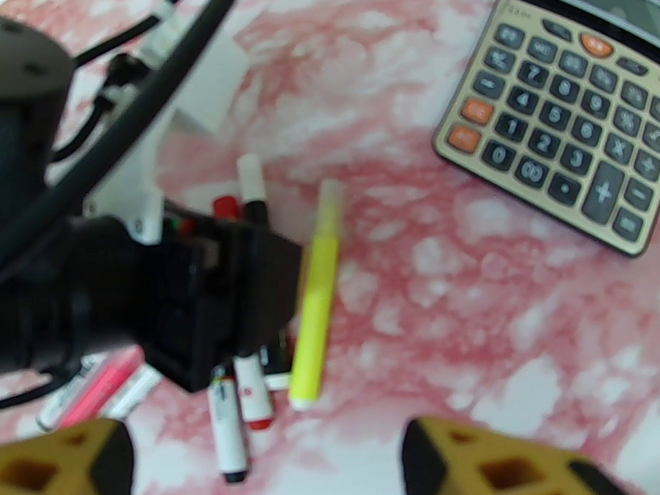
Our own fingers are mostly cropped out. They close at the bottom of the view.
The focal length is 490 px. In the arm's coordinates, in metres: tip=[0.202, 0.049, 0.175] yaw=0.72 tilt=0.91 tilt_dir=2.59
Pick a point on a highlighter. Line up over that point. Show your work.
Highlighter: at (317, 308)
Spot straight below the gripper: (391, 410)
Error right in the picture ≈ -0.036 m
Error up in the picture ≈ 0.059 m
Picture right, in the arm's axes = (cos(yaw), sin(yaw)) = (cos(0.72), sin(0.72)) = (0.752, 0.659)
Picture up, in the arm's axes = (-sin(yaw), cos(yaw)) = (-0.659, 0.752)
Move = error right * picture right + error up * picture up = -0.036 * (0.752, 0.659) + 0.059 * (-0.659, 0.752) = (-0.066, 0.021) m
Goal = tip + move = (0.202, 0.049) + (-0.066, 0.021) = (0.136, 0.070) m
Distance to move = sqrt((-0.066)^2 + 0.021^2) = 0.069 m
Lined up before the move (within 0.02 m)? 0.069 >= 0.02, so no
